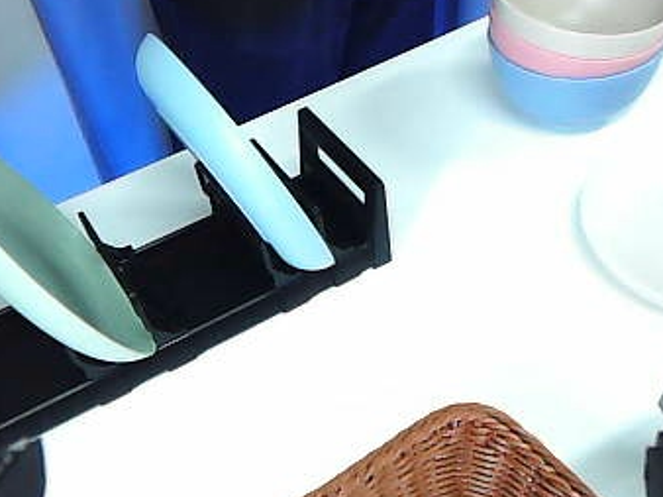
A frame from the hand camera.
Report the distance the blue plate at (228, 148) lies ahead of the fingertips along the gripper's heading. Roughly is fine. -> 42 centimeters
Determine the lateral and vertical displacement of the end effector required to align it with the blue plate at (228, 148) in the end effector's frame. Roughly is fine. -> left: 7 centimeters / down: 4 centimeters
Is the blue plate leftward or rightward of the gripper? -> left
